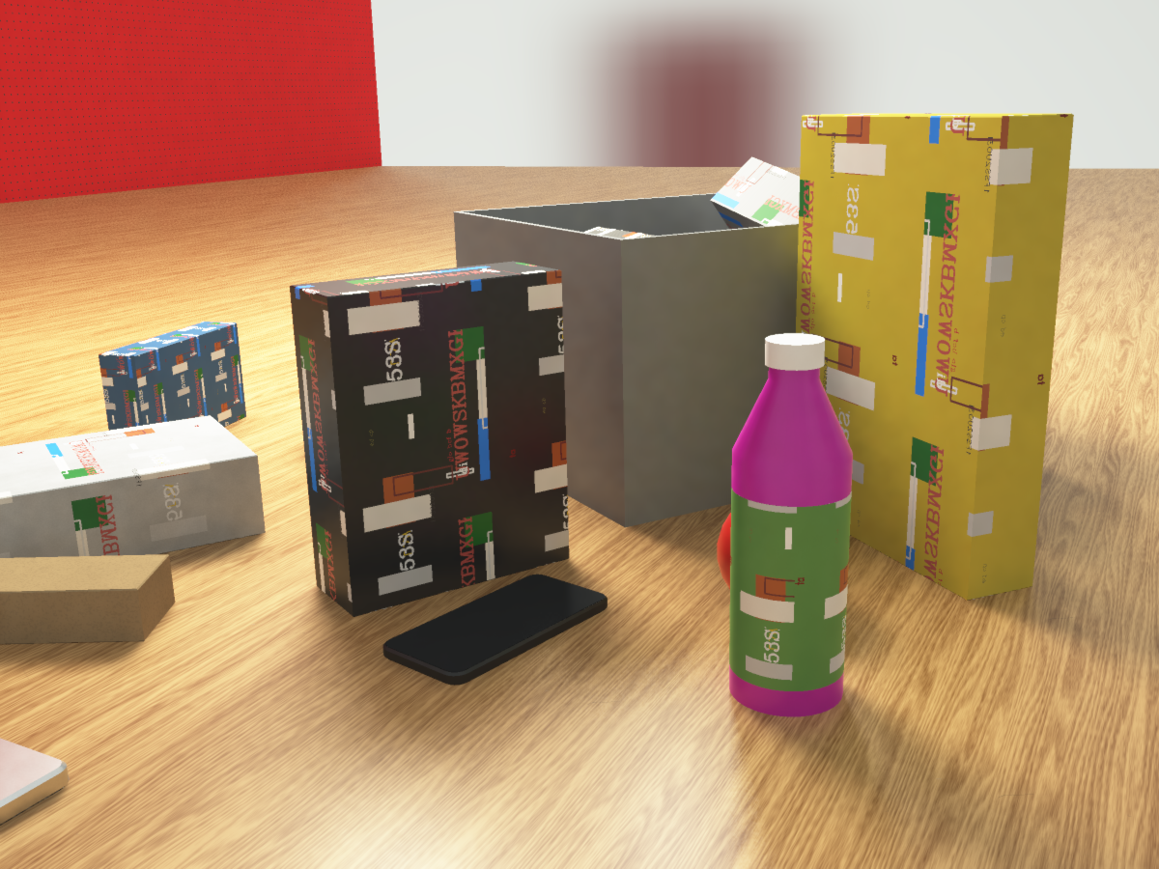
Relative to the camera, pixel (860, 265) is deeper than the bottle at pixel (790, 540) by 22.7 centimetres.
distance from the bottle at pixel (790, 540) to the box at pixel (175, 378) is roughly 74.1 centimetres
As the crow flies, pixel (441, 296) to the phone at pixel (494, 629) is 21.0 centimetres.
